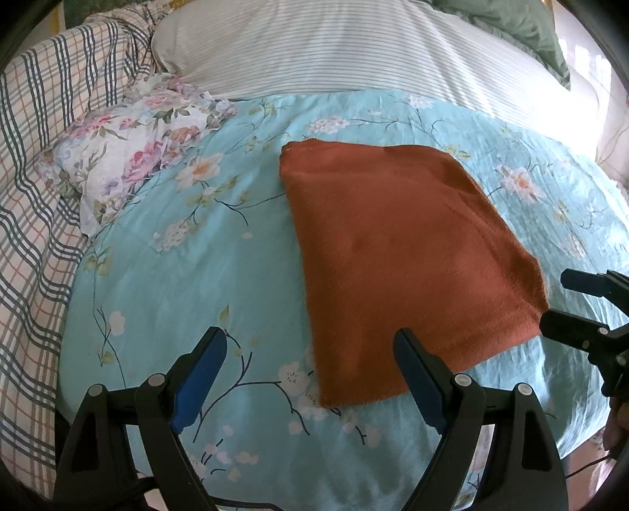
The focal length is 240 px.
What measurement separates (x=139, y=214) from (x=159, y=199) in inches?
1.62

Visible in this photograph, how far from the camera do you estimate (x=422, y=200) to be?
22.7 cm

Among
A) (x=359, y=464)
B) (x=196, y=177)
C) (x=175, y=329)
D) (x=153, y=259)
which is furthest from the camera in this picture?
(x=196, y=177)

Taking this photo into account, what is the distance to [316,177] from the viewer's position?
0.268 meters

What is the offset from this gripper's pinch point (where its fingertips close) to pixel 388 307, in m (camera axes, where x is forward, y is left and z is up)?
(0.039, -0.058, 0.003)

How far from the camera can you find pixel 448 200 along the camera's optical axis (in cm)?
22.5

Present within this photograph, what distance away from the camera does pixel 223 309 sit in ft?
0.698

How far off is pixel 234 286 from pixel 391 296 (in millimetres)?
144

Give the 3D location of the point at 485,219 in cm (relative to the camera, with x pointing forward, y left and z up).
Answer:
(20.5, -18.6, 4.7)

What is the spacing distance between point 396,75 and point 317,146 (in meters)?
0.336

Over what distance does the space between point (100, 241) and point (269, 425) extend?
0.380 meters

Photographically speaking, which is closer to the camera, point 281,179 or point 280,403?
point 280,403

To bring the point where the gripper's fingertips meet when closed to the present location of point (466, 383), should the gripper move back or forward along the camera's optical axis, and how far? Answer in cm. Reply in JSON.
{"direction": "back", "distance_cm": 6.6}

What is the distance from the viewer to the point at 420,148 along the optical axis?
0.930 ft

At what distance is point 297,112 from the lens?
42.4 centimetres

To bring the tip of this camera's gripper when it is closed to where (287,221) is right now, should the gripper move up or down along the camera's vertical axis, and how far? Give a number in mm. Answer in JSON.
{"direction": "up", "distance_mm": 83}

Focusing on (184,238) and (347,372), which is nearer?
(347,372)

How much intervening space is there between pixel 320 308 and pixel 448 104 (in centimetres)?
57.5

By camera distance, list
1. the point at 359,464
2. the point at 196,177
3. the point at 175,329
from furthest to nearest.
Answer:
the point at 196,177
the point at 175,329
the point at 359,464

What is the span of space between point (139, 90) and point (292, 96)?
0.404 meters

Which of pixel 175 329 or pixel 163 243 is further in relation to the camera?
pixel 163 243

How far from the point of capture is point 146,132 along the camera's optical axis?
34.8 cm

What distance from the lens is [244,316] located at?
0.207m

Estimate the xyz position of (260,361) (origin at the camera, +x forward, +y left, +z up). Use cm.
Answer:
(18.1, 4.0, -7.8)

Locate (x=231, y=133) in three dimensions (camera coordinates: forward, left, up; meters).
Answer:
(0.412, 0.153, 0.257)

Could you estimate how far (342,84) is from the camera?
443mm

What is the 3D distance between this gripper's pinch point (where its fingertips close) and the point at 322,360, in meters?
0.045
